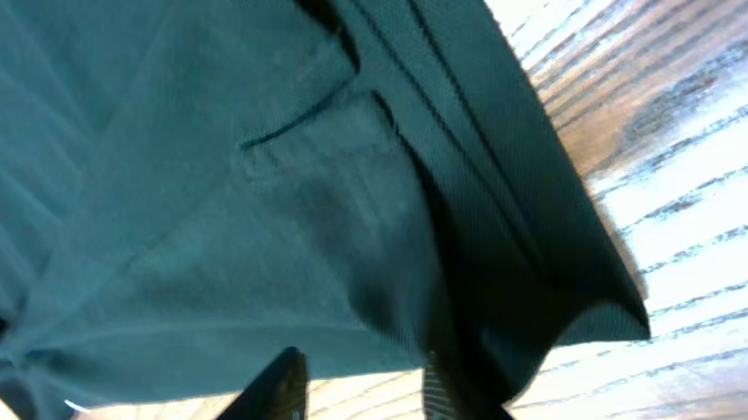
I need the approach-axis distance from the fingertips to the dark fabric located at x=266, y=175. I'd say 4.4 centimeters.
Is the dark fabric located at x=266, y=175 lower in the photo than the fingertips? No.
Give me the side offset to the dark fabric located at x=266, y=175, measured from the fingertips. About 2.9 centimeters left.
